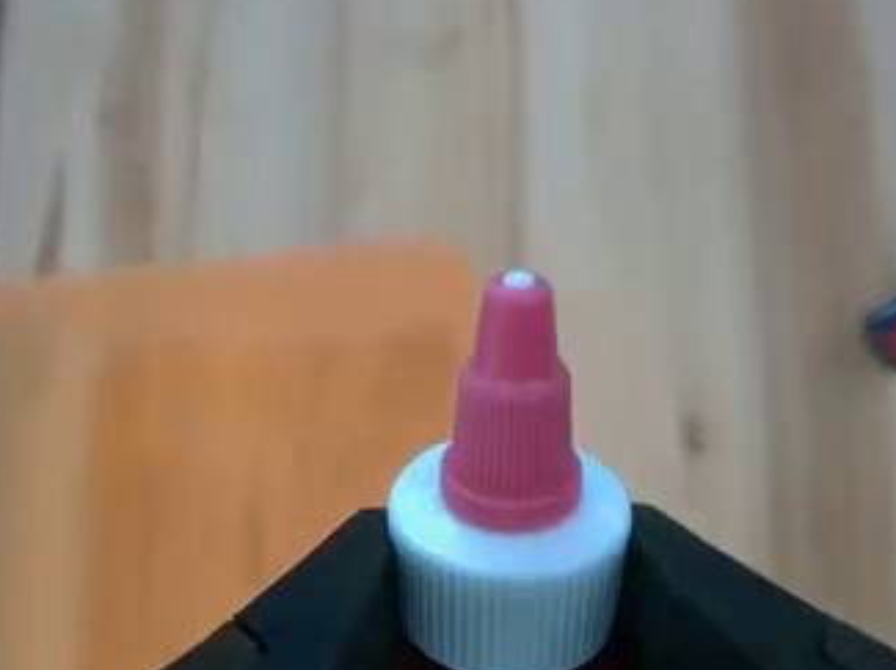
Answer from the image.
Prompt: Find a pink nozzle and give the pixel. Return JSON.
Response: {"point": [511, 390]}

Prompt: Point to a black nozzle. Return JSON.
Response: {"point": null}

